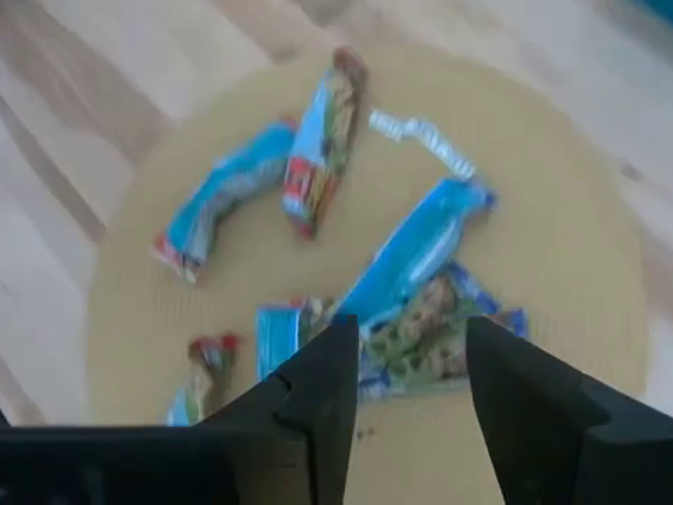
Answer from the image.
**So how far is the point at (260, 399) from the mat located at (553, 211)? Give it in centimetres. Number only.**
26.2

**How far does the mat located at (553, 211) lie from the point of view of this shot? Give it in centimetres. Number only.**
27.8

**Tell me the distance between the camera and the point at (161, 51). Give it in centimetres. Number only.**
37.7

